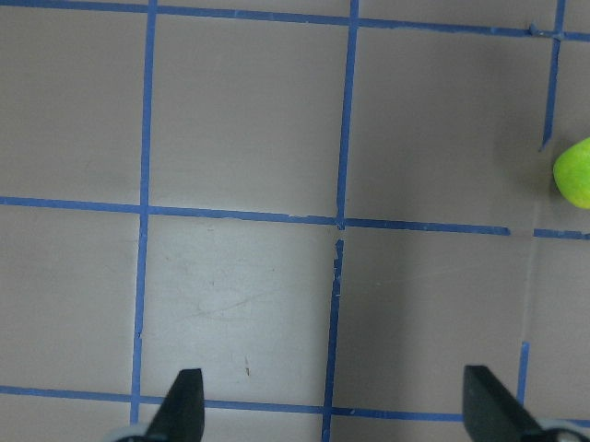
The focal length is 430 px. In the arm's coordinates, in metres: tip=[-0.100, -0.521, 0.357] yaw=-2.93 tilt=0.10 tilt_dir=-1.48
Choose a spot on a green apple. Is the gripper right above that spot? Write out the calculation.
Green apple: at (572, 165)
Where the gripper would land: (307, 264)
Offset right in the picture ≈ 0.297 m
Offset up in the picture ≈ 0.109 m
Picture right, in the arm's axes = (cos(yaw), sin(yaw)) = (cos(-2.93), sin(-2.93)) = (-0.978, -0.210)
Picture up, in the arm's axes = (-sin(yaw), cos(yaw)) = (0.210, -0.978)
Move = offset right · picture right + offset up · picture up = 0.297 · (-0.978, -0.210) + 0.109 · (0.210, -0.978) = (-0.268, -0.169) m
Target = tip + move = (-0.100, -0.521) + (-0.268, -0.169) = (-0.368, -0.690) m
Length of the move = √((-0.268)² + (-0.169)²) = 0.317 m
Lined up (within 0.02 m)? 0.317 ≥ 0.02, so no
